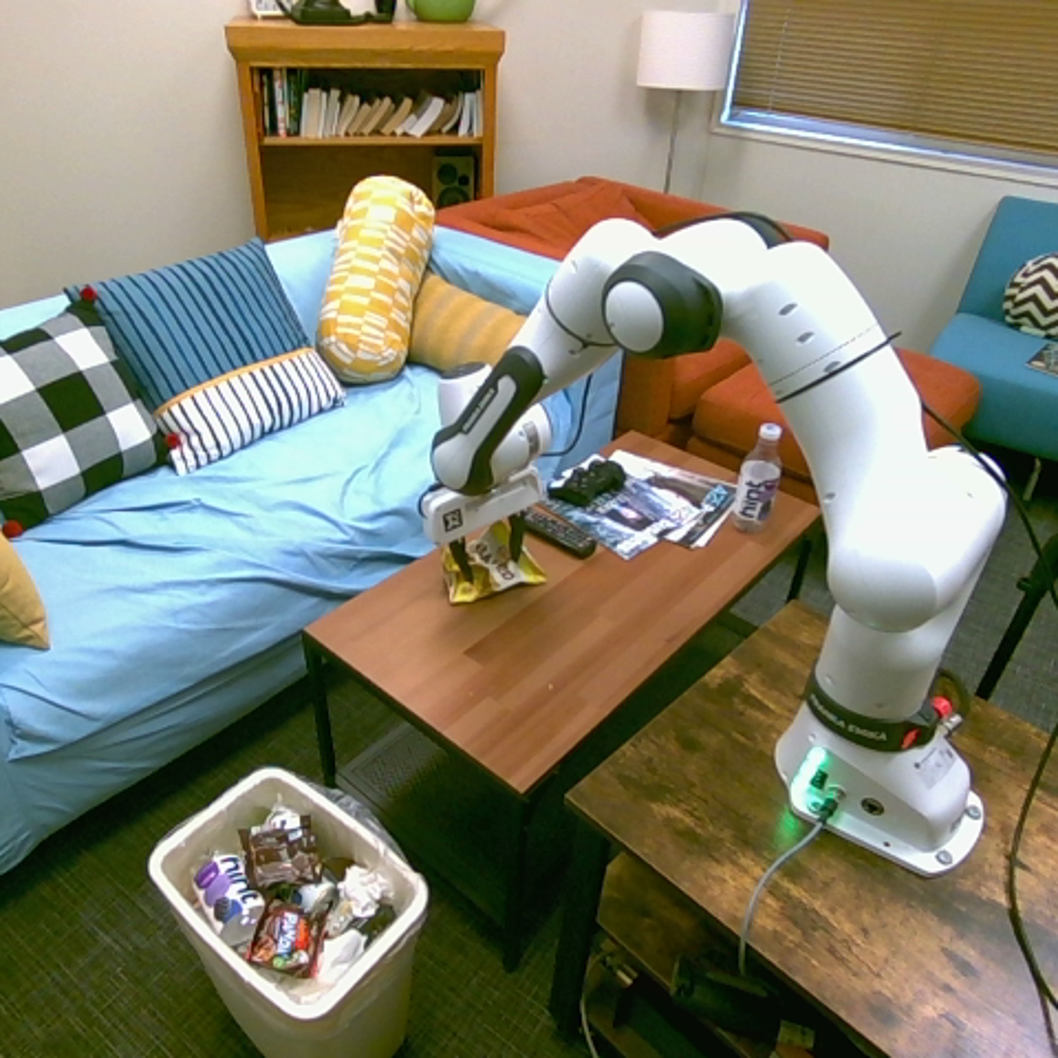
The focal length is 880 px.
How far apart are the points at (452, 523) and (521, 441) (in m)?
0.207
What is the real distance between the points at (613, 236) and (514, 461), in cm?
34.7
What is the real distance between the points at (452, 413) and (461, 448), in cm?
12.5
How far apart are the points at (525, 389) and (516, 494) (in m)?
0.354
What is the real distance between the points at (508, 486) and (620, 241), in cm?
50.5
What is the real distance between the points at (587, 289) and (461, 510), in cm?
46.4
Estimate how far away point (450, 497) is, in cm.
129.3
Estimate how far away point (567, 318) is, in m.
0.969
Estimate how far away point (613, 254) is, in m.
0.902
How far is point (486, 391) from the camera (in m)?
1.054
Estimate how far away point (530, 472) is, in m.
1.341
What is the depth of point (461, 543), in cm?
134.6
